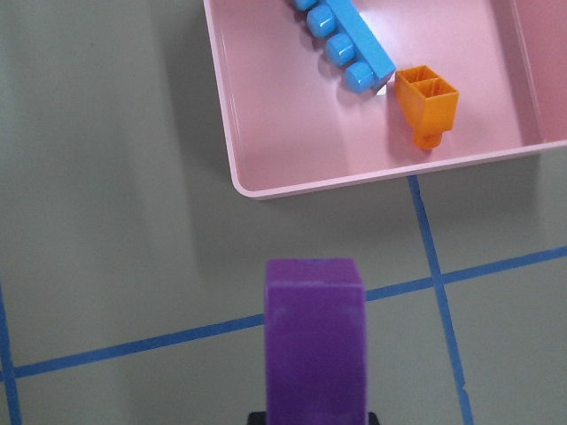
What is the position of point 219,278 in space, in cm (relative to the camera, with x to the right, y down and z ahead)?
(-6.0, 5.9, 38.0)

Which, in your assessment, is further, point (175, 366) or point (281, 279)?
point (175, 366)

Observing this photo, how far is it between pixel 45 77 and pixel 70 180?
0.101m

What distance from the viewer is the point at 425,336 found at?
38.9 centimetres

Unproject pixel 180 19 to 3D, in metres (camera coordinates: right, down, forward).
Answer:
(-0.100, -0.189, 0.399)

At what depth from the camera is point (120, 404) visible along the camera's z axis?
0.364 metres

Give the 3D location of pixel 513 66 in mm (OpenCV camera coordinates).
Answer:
(235, -152, 420)

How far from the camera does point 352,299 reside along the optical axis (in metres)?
0.128

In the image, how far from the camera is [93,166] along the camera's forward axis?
1.250 ft

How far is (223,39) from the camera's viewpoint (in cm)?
39.9

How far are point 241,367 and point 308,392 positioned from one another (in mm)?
261

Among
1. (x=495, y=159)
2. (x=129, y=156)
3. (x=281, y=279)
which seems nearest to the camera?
(x=281, y=279)

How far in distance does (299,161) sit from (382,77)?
0.106m

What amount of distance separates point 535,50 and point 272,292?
423mm

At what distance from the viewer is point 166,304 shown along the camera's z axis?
375mm

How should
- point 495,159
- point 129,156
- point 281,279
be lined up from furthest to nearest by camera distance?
point 129,156 > point 495,159 > point 281,279

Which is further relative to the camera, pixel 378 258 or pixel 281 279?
pixel 378 258

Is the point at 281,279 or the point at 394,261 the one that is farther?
the point at 394,261

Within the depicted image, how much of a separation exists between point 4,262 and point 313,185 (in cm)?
28.8

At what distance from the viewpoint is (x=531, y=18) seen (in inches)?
16.03

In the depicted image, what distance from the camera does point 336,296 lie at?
0.128 meters

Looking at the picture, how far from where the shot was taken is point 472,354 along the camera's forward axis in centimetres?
39.0

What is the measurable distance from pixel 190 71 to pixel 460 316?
349mm
